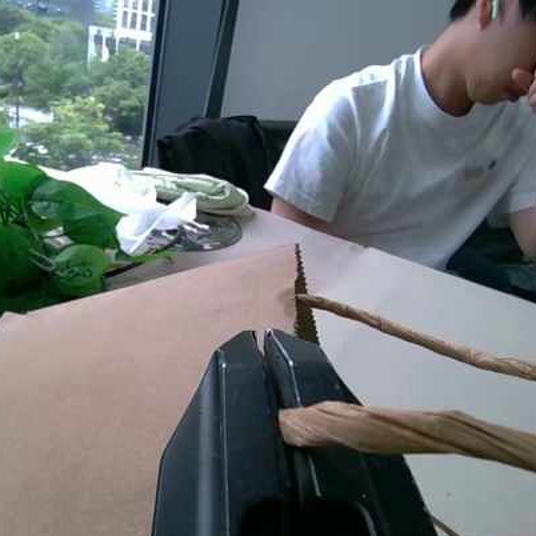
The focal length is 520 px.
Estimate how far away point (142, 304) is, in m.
0.188
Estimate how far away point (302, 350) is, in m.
0.085
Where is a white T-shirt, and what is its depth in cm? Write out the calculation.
Pixel: (404, 176)
Edges: (308, 108), (517, 211)
Size in pixels = sqrt((517 - 308)^2 + (211 - 108)^2) = 233 px
Physical size ≈ 40.0 cm
Distance from the camera = focal length * physical size / size in pixels = 520 * 40.0 / 233 = 89.3 cm
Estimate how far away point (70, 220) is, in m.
0.423
